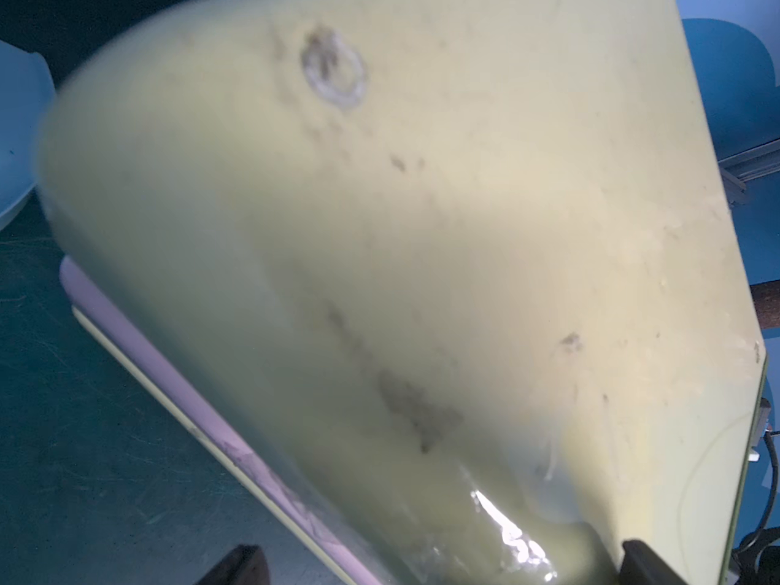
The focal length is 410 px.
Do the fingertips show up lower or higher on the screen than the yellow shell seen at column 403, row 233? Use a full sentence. In the photo, the fingertips appear lower than the yellow shell seen at column 403, row 233.
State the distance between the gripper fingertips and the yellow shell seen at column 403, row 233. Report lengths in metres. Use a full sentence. The gap from the gripper tips to the yellow shell seen at column 403, row 233 is around 0.069 m.
